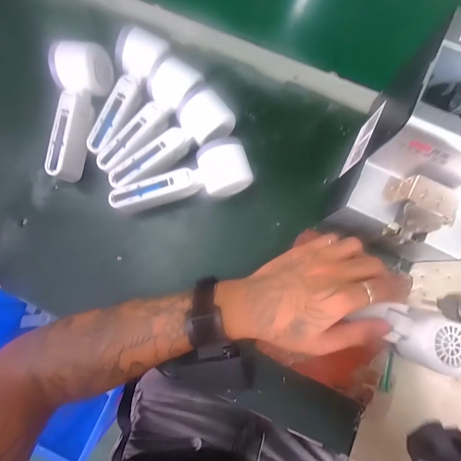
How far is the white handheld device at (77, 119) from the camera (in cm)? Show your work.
Edges: (79, 40), (75, 182)
Actual size: about 17.2 cm
Apparent size = sqrt((79 - 75)^2 + (182 - 40)^2) = 142 px
Focal length: about 270 px
Depth = focal length * actual size / apparent size = 270 * 17.2 / 142 = 32.7 cm
